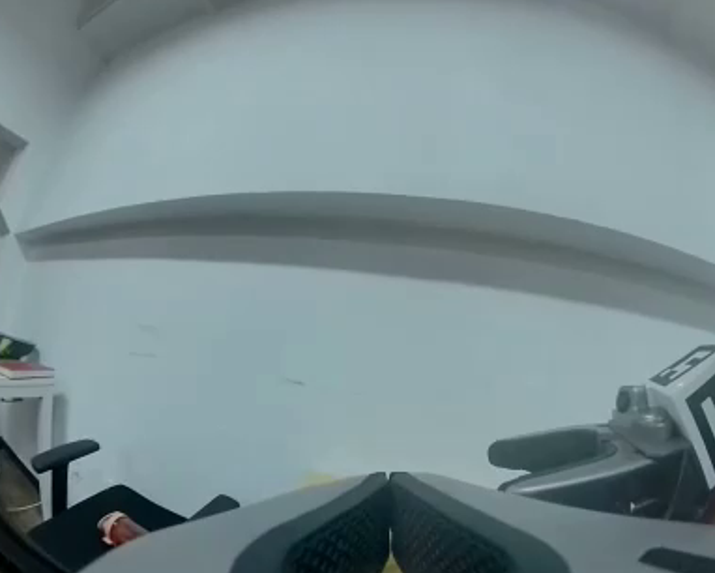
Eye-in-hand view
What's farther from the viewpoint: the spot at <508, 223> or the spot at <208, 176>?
spot at <208, 176>
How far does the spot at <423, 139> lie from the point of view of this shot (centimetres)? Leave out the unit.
74.1
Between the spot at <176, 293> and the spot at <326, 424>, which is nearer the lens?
spot at <326, 424>
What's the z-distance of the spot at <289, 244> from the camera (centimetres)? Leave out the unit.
89.7
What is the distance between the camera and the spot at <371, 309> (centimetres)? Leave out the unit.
78.8
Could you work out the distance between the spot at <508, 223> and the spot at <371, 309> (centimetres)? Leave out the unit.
44.3
